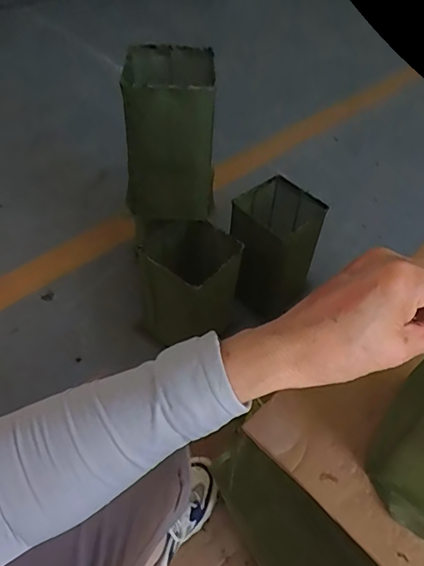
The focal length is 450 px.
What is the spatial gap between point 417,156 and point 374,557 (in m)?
1.263

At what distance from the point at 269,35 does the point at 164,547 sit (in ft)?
5.363

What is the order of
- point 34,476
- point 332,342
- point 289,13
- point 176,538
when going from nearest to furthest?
point 332,342
point 34,476
point 176,538
point 289,13

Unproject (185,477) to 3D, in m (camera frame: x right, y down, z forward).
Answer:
(-0.024, 0.172, 0.399)

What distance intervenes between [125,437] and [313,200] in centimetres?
70.2

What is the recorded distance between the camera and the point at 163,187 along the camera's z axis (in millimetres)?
790

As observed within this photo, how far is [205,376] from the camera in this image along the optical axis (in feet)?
0.865

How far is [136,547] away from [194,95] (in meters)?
0.596

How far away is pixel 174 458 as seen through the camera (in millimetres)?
380

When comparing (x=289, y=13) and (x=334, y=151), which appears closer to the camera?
(x=334, y=151)

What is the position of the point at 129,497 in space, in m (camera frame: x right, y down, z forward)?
(-0.062, 0.161, 0.340)

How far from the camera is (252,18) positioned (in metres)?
1.558

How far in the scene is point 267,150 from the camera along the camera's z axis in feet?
4.859

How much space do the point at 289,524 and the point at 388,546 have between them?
0.134 metres

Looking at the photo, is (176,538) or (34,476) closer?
(34,476)

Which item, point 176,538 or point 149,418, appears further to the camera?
point 176,538

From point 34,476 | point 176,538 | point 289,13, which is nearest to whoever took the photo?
point 34,476

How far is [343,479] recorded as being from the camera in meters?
0.472

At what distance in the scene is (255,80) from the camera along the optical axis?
1660mm

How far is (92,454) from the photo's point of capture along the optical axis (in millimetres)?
277

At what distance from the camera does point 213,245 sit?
862 mm

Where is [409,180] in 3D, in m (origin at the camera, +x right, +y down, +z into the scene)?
(0.604, -0.311, 1.381)

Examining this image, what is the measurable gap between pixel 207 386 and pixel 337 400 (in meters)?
0.296
